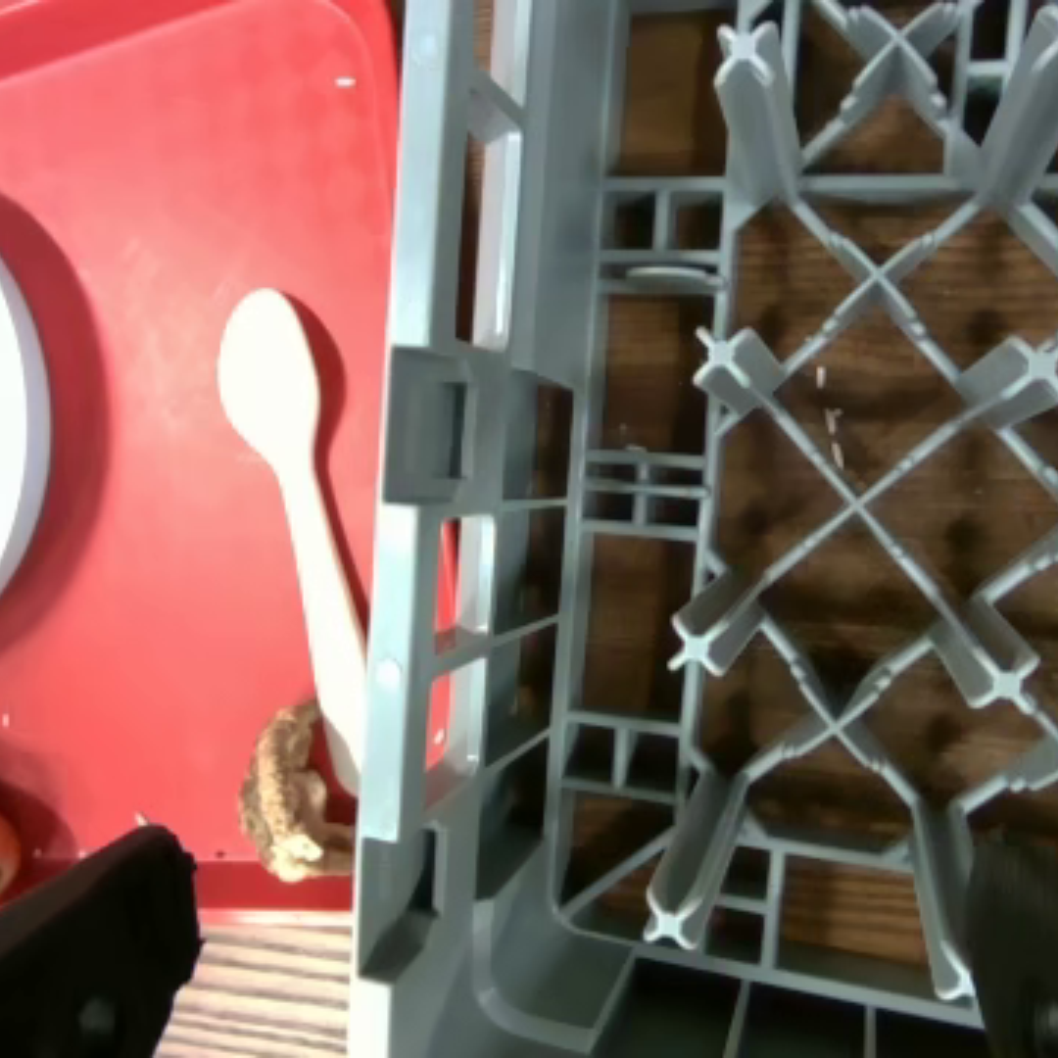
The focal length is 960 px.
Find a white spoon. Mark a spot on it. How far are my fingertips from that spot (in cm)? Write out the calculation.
Where the fingertips would meet: pixel (573, 876), depth ≈ 9.5 cm
White spoon: pixel (268, 368), depth ≈ 29.3 cm
Ahead = object depth − fingertip depth = 29.3 − 9.5 = 19.8 cm
Right of the fingertips ≈ -9.4 cm
Down from the fingertips ≈ -8.3 cm
Distance = √(ahead² + right² + down²) = √(19.8² + (-9.4)² + (-8.3)²) = 23.4 cm
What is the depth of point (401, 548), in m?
0.181
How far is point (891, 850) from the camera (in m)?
0.244
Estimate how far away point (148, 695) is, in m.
0.319
